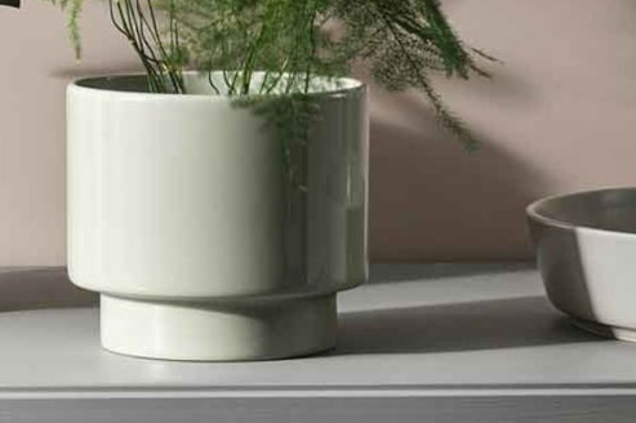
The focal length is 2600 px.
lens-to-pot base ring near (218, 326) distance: 1.3 meters
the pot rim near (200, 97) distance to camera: 1.3 meters
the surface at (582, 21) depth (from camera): 1.6 meters
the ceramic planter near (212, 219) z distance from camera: 1.3 meters
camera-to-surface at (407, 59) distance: 1.3 meters
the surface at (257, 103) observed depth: 1.3 meters
